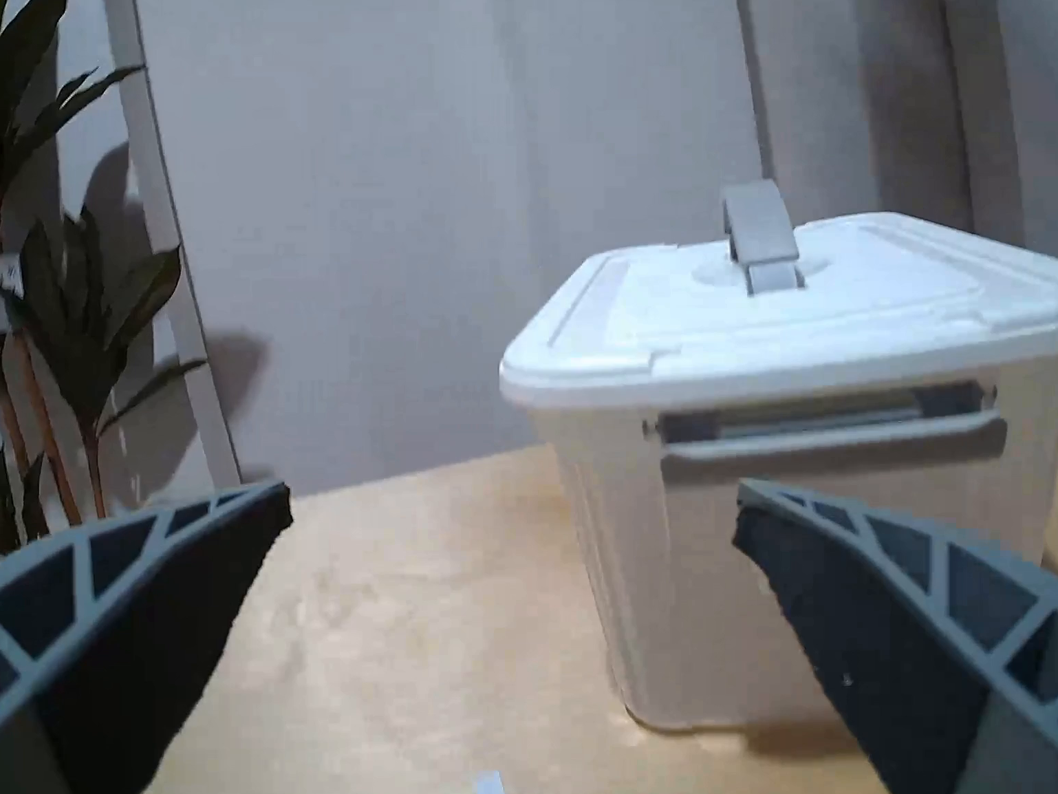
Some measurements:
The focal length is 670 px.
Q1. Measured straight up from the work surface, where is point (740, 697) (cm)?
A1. Approximately 2.5 cm.

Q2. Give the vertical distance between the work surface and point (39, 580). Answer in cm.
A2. Approximately 20.5 cm.

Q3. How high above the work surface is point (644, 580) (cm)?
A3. Approximately 9.0 cm.

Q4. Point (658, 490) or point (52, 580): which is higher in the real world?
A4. Point (52, 580).

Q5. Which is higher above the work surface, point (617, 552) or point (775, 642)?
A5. Point (617, 552).

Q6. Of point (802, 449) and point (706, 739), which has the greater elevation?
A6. Point (802, 449).

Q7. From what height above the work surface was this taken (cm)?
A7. Approximately 23.8 cm.

